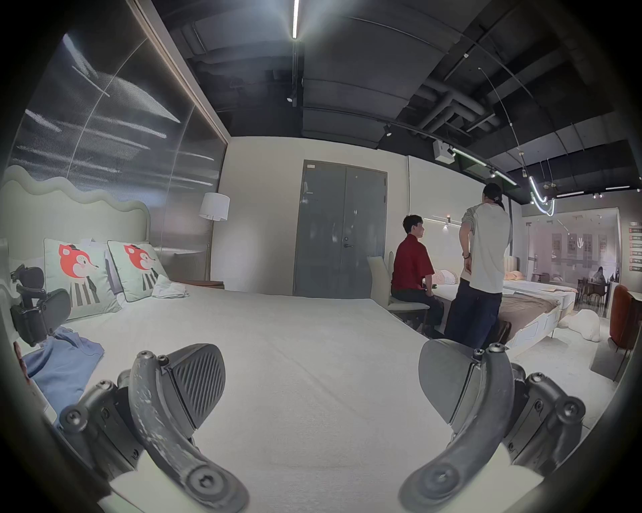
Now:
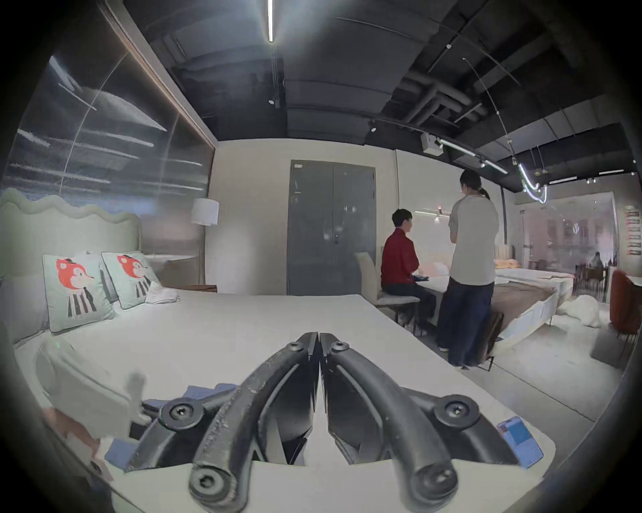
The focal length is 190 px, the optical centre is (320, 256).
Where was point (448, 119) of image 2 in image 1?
[461, 128]
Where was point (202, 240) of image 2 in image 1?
[210, 236]
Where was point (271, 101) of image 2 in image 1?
[289, 99]
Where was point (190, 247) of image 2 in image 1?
[198, 242]
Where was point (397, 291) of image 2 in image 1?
[406, 297]
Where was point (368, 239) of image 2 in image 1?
[374, 245]
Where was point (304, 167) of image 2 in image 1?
[317, 168]
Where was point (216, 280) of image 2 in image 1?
[222, 276]
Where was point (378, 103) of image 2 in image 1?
[394, 108]
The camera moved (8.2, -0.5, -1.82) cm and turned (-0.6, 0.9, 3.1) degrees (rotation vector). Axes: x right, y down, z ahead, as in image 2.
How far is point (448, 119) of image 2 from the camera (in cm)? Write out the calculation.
In image 1: (461, 128)
Lens distortion: too large to triangulate
Depth ≈ 271.3 cm
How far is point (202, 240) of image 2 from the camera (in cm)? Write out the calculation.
In image 1: (210, 236)
Lens distortion: too large to triangulate
Depth ≈ 261.2 cm
